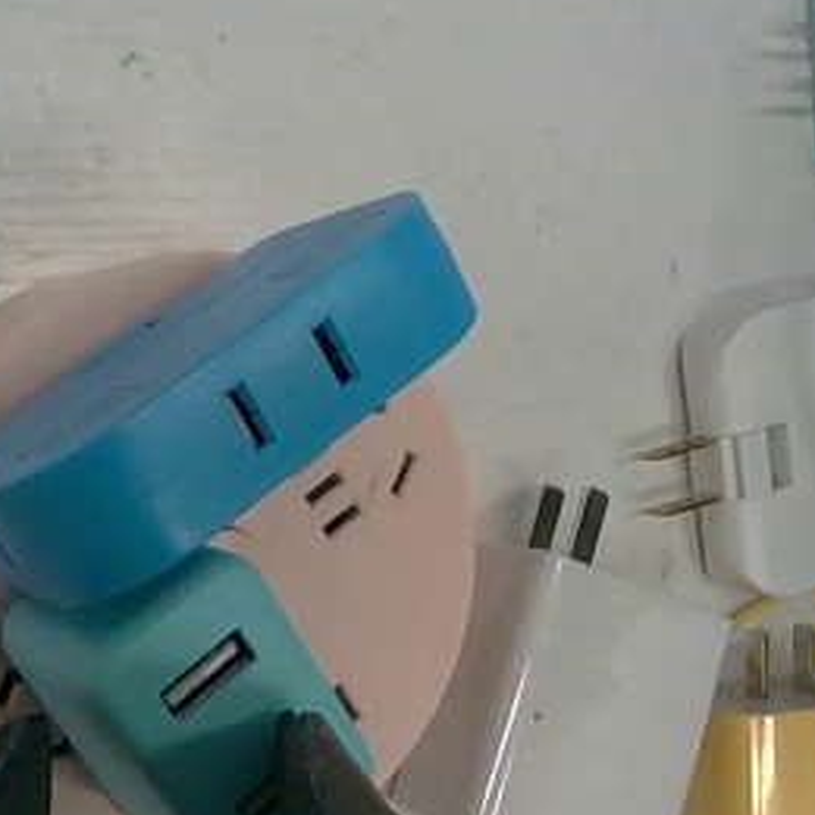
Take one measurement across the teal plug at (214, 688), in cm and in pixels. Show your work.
Actual span ≈ 2.9 cm
Edges: (98, 776), (294, 630)
Span in pixels = √((294 − 98)² + (776 − 630)²) = 244 px
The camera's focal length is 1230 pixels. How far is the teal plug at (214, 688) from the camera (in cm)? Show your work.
Distance = focal length × actual span ÷ span in pixels = 1230 × 2.9 ÷ 244 = 14.6 cm
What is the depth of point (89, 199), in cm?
20.8
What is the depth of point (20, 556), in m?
0.129
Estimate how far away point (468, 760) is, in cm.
22.5
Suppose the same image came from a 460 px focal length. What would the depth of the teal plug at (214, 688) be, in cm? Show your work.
Distance = focal length × actual span ÷ span in pixels = 460 × 2.9 ÷ 244 = 5.5 cm
